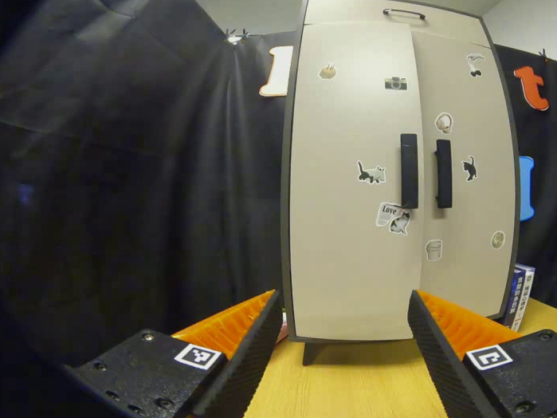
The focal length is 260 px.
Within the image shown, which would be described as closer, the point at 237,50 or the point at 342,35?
the point at 342,35

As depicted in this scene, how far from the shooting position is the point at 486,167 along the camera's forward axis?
401 millimetres

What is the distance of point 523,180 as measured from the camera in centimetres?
66.4

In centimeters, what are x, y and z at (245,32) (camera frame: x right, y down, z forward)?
(-26.2, -104.5, 106.2)

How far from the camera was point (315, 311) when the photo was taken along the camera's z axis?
47.3 centimetres

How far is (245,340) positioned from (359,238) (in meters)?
0.383

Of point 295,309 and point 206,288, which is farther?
point 206,288

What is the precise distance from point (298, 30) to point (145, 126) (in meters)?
0.509

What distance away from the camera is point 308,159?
460 mm

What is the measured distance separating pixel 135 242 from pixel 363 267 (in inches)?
22.89

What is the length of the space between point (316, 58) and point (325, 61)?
0.072 ft

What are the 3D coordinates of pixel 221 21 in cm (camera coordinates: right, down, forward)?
(-44.4, -119.7, 109.0)

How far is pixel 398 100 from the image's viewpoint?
0.415 metres

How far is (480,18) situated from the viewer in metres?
0.370

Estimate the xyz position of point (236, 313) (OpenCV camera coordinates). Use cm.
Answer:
(-2.6, 6.3, 12.7)

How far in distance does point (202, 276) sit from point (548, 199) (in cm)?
148.8

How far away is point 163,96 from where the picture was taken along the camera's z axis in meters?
0.696

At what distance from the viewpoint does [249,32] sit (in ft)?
3.528

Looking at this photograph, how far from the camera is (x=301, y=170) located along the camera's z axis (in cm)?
46.3

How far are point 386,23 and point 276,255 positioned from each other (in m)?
0.962

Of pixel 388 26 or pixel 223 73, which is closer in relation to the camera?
pixel 388 26
